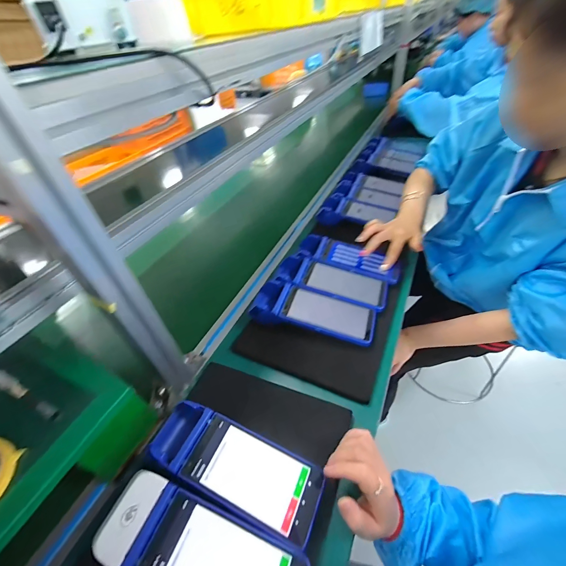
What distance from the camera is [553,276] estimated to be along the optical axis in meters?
0.473

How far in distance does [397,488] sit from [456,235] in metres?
0.618

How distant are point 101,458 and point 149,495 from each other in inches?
3.60

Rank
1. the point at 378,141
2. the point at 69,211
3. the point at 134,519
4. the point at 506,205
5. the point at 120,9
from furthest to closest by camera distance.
the point at 378,141
the point at 506,205
the point at 120,9
the point at 134,519
the point at 69,211

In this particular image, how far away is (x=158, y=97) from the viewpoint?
0.379m

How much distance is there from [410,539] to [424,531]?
0.017 meters

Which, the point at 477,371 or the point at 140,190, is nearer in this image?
the point at 140,190

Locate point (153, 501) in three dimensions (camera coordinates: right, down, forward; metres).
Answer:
(-0.142, 0.241, 0.310)

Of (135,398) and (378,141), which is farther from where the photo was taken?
(378,141)

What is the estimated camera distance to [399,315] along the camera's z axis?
540 millimetres

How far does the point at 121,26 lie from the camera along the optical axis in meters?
0.431

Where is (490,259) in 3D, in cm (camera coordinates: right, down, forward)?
(45.2, -5.2, 61.6)

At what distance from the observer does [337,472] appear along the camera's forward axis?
29.8 cm

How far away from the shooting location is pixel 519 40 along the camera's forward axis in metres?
0.351

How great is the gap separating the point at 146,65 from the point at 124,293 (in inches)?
10.42

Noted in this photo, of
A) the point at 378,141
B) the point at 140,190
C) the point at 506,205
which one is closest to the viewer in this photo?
the point at 506,205

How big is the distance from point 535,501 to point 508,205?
18.18 inches

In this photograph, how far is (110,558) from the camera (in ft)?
0.909

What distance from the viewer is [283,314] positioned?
499mm

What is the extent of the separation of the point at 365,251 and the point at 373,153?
1.815ft

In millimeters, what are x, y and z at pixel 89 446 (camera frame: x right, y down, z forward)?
(-227, 192, 330)

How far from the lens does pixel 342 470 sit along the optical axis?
29.8 cm
